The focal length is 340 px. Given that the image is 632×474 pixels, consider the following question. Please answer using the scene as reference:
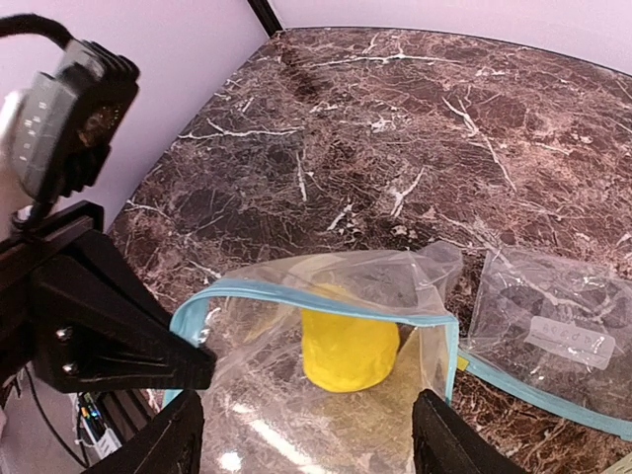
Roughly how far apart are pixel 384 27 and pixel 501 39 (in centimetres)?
22.5

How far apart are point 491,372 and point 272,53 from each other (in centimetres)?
67.7

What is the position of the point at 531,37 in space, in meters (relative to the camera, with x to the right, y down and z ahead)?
(0.352, -0.314, 0.384)

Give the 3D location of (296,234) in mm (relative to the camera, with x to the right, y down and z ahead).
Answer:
(-12, -4, 387)

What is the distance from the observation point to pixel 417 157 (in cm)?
37.0

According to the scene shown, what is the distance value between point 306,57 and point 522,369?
59.3 cm

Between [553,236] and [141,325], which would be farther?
[553,236]

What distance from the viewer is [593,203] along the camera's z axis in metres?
0.258

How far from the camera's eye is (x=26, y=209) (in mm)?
107

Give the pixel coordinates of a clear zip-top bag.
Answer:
[296, 395]

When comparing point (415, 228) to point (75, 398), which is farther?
point (75, 398)

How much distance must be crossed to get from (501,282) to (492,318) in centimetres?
3.4

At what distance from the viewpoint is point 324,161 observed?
0.423 meters

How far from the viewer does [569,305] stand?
0.233 metres

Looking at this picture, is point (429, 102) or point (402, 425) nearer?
point (402, 425)

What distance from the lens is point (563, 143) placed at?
300mm

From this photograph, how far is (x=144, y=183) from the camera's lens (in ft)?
1.928

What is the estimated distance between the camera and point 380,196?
366 millimetres
